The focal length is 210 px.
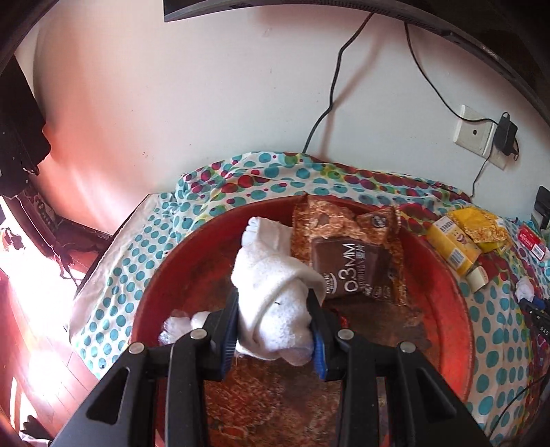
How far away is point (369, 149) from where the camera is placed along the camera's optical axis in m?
0.35

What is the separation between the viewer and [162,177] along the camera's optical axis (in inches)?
21.46

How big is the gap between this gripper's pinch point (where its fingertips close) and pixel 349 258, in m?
0.10

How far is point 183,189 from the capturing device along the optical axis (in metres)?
0.45

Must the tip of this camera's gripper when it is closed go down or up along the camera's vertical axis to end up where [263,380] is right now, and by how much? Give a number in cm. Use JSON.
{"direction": "down", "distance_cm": 8.8}

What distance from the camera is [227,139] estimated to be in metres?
0.41

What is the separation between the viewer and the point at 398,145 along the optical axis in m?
0.32

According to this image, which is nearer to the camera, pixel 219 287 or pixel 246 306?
pixel 246 306

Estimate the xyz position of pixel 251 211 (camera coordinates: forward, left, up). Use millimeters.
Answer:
(243, 23, 30)

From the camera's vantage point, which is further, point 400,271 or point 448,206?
point 448,206

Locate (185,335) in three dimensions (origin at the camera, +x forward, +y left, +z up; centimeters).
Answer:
(7.4, 3.5, -4.0)

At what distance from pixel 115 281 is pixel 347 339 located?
0.50 m

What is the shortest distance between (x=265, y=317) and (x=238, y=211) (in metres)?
0.16

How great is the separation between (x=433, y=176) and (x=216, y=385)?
50.1 cm

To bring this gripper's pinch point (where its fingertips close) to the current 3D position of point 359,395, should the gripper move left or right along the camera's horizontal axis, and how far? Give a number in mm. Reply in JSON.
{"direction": "right", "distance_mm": 25}

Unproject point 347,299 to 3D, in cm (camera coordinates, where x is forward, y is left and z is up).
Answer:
(20.2, -7.8, -6.4)

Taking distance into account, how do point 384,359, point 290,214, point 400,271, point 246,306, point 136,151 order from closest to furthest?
1. point 384,359
2. point 246,306
3. point 400,271
4. point 290,214
5. point 136,151

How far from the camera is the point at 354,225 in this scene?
18.2 cm

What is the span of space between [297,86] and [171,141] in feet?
1.08

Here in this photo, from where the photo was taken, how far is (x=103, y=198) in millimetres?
720

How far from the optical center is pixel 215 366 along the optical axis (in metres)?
0.06

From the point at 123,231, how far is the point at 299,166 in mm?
495

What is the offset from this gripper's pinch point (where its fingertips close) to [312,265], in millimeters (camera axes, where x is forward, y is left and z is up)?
(66, -40, 8)

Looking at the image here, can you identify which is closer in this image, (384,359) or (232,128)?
(384,359)

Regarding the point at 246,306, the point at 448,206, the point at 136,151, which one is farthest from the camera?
the point at 136,151

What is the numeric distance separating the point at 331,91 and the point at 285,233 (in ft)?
0.88

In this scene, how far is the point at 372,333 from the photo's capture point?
0.17 metres
